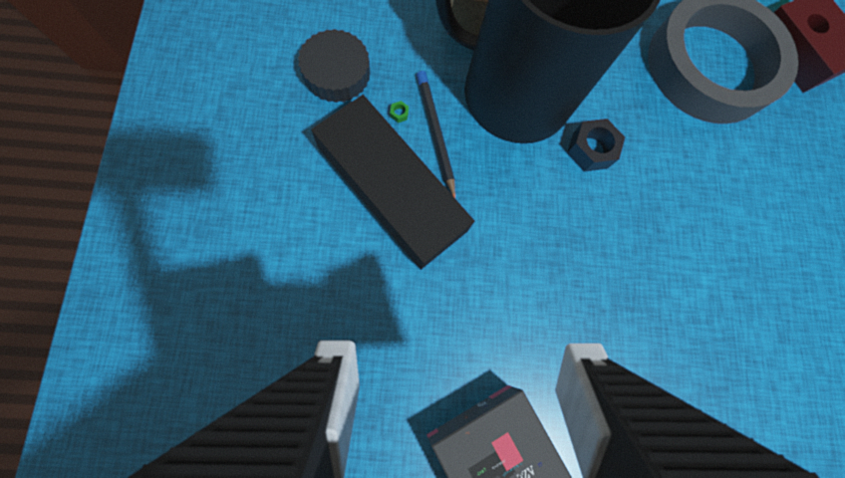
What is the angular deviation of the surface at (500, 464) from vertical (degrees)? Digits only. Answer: 90
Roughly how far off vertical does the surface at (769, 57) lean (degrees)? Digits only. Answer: 0
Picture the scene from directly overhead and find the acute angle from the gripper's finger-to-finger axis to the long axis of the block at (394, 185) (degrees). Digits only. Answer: 49
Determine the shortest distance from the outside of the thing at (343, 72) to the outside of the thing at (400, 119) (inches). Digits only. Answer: 1
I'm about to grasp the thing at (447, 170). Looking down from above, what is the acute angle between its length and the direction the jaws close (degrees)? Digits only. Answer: 76
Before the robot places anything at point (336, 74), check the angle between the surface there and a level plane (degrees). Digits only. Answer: 0
